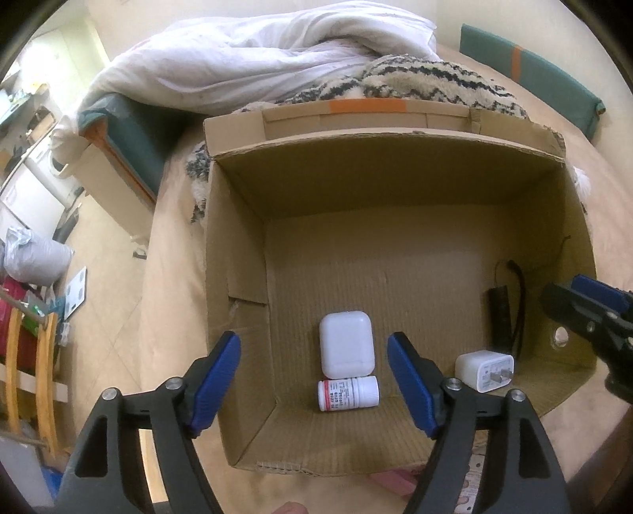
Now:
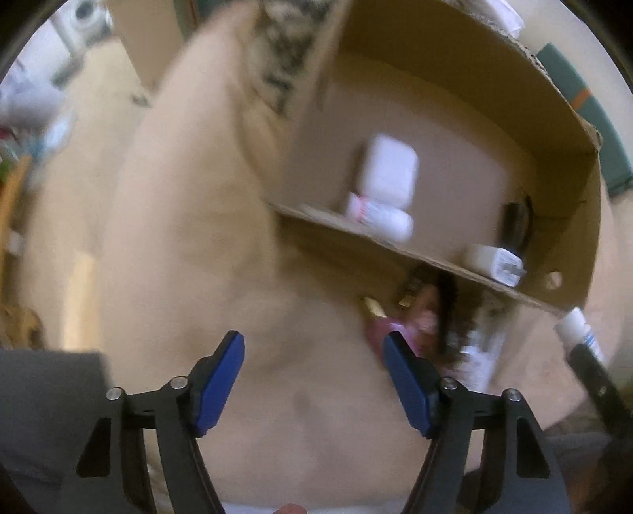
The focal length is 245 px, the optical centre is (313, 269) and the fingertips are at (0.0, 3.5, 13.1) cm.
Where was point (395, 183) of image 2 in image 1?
[352, 360]
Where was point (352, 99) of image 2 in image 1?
[292, 279]
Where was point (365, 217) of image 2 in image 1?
[333, 402]
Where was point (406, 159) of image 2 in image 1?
[357, 326]
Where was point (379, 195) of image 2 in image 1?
[340, 376]
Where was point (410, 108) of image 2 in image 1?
[356, 257]
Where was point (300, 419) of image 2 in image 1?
out of view
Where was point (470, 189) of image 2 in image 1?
[439, 306]
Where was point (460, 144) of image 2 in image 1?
[414, 263]
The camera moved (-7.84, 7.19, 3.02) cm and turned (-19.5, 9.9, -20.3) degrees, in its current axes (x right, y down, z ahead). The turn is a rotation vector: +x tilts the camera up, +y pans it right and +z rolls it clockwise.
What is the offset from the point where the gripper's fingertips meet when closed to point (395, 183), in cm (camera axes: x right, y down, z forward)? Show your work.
In image 1: (352, 360)
Lens distortion: small
Without the rotation = (352, 360) rotated by (19.5, -9.9, 20.3) degrees = (291, 274)
Parallax in x = 291 - 395 = -104 px
Pixels from centre = 291 - 313 = -22 px
Depth = (focal length * move right - pixels from centre * move ahead) / parallax = (245 * (-7.84) - (-22) * 3.02) / (-104) = (-1920.8 - (-66.44)) / (-104) = -1854.36 / (-104) = 17.8 cm
Right of the camera: about 6.5 cm
Down from the camera: about -6.8 cm
Offset = (right, down, depth) - fingertips = (6.5, -6.8, 17.8) - (0.0, 3.5, 13.1) = (6.5, -10.3, 4.7) cm
Between the fingers? no
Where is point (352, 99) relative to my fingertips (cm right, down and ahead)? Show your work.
In image 1: (292, 279)
Lens distortion: too large to triangulate
Depth by eye: about 17.3 cm
Right of the camera: about 3.4 cm
Down from the camera: about -14.8 cm
Offset = (right, down, depth) - fingertips = (3.4, -14.8, 17.3) - (0.0, 3.5, 13.1) = (3.4, -18.3, 4.2) cm
Between the fingers? no
